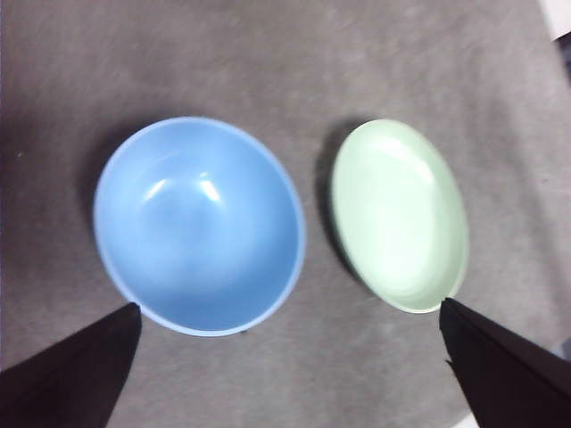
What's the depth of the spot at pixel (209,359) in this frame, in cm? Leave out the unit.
28.8
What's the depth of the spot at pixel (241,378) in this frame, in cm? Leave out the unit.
29.7
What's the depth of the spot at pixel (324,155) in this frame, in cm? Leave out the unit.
39.6
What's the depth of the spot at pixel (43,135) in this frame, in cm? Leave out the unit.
25.6
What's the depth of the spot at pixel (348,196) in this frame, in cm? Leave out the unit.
39.4
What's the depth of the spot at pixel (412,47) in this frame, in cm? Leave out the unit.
54.2
